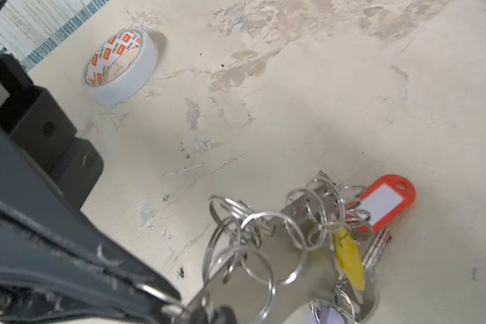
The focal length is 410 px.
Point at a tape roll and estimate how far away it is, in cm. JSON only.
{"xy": [123, 64], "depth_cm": 44.4}
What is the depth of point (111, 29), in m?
0.558
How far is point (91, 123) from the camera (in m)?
0.447
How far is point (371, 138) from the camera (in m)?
0.276
